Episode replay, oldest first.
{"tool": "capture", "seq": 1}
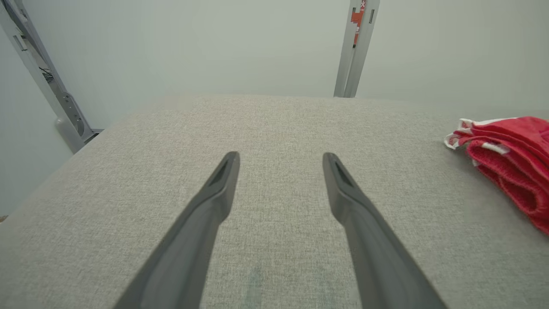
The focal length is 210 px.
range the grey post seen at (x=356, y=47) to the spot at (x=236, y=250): 26 in
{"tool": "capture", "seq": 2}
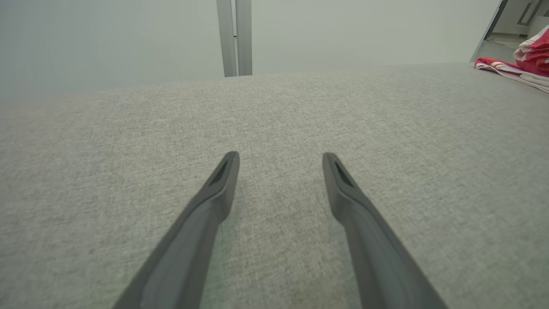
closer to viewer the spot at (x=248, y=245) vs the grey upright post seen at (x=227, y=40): the spot at (x=248, y=245)
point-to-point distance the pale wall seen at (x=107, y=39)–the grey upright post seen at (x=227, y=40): 10 in
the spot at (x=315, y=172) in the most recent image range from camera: 5 in
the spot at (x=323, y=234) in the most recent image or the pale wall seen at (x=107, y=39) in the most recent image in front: the spot at (x=323, y=234) in the most recent image
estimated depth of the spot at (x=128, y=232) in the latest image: 4 in
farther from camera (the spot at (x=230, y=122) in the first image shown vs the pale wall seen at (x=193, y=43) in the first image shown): the pale wall seen at (x=193, y=43) in the first image shown
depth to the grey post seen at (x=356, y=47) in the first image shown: 25 in
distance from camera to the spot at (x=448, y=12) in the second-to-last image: 22 in
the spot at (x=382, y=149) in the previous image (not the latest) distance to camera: 10 in
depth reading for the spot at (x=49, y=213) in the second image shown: 4 in
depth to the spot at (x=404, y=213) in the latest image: 4 in
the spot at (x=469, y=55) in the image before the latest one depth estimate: 25 in
